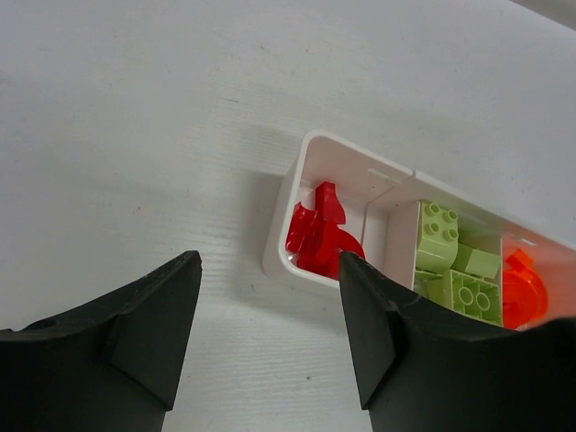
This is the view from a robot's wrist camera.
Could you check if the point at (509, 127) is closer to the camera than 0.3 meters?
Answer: No.
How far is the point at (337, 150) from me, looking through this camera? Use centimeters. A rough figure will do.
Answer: About 25 centimeters.
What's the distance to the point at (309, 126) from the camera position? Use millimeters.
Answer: About 310 millimeters.
